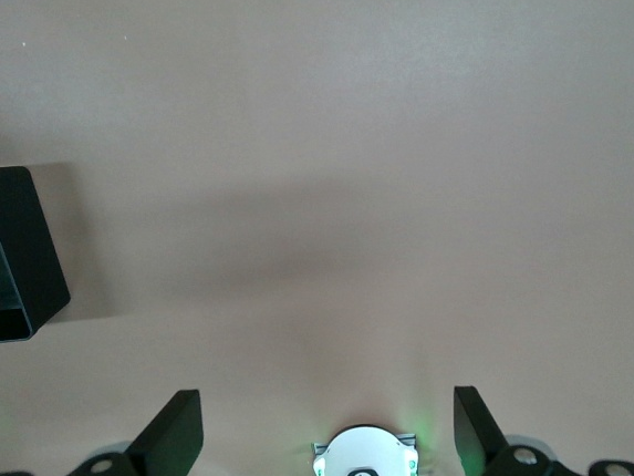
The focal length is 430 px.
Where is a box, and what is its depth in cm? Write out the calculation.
Pixel: (28, 260)
Endpoints: (35, 188), (35, 333)
Span in pixels = 333 - 188 = 145 px
Real span ≈ 21.1 cm
Distance from the camera = focal length · real span / span in pixels = 430 · 21.1 / 145 = 62.6 cm
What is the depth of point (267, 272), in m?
0.668
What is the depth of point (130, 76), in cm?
58.5
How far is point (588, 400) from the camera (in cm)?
73.3
